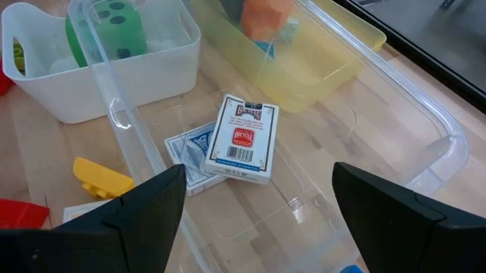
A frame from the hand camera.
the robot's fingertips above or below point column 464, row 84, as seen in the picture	Below.
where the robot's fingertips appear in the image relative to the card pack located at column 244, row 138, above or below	Below.
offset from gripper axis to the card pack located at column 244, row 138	8 mm to the left; 39 mm down.
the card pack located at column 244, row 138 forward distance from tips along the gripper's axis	148 mm.
